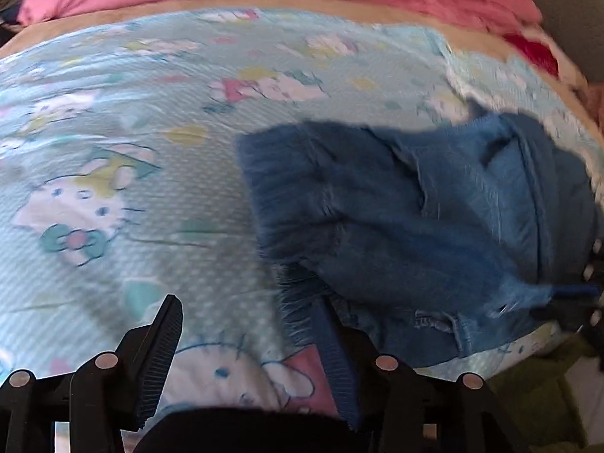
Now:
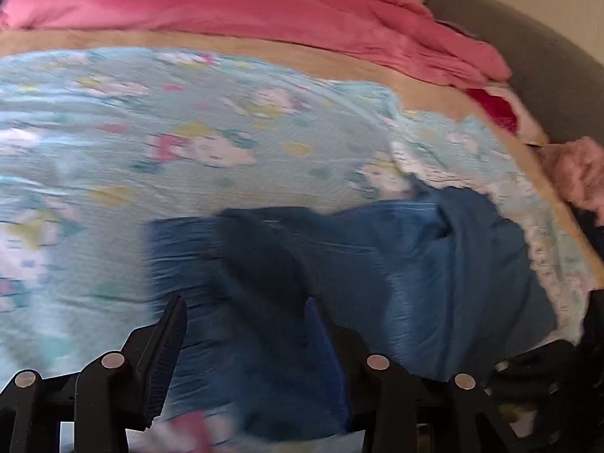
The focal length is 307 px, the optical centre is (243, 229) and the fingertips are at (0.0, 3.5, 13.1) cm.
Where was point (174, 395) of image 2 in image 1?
[288, 326]
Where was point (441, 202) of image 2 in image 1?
[506, 119]
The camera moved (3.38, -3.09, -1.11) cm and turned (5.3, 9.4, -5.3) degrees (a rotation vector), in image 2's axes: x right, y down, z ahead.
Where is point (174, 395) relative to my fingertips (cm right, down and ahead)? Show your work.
Match in image 1: (288, 326)
Lens distortion: too large to triangulate
Depth ≈ 15.2 cm
Right of the camera ≈ -3.9 cm
Down from the camera ≈ 9.4 cm
Offset = (right, down, depth) - fingertips = (-3.9, 9.4, 15.2) - (0.0, 3.5, 13.1) = (-3.9, 5.9, 2.1) cm
If I closed now, would that point be between the fingertips? no
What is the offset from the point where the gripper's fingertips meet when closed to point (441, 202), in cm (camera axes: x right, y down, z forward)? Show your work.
Match in image 1: (506, 119)
Lens distortion: too large to triangulate
Depth ≈ 26.7 cm
Right of the camera ≈ 20.3 cm
Down from the camera ≈ -2.8 cm
Offset = (right, down, depth) - fingertips = (20.3, -2.8, 26.7) - (0.0, 3.5, 13.1) = (20.3, -6.3, 13.6) cm
If I closed now, would that point be between the fingertips? no
